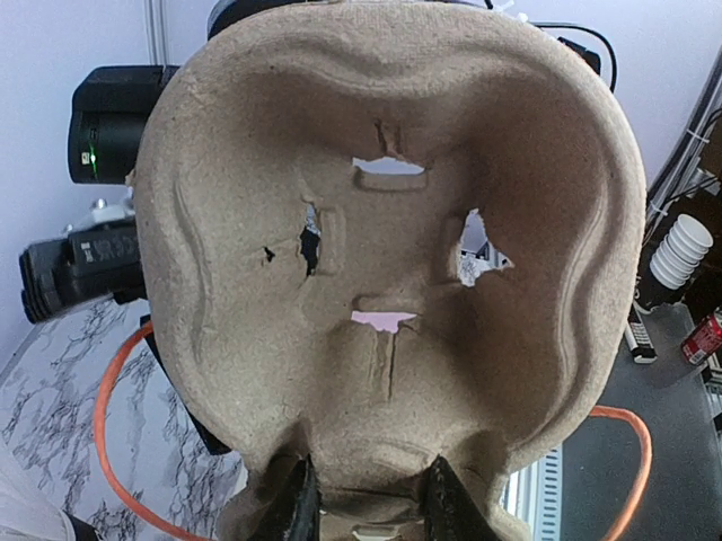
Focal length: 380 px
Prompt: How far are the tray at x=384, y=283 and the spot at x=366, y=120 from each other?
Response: 5.3 cm

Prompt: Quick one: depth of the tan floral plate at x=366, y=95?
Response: not visible

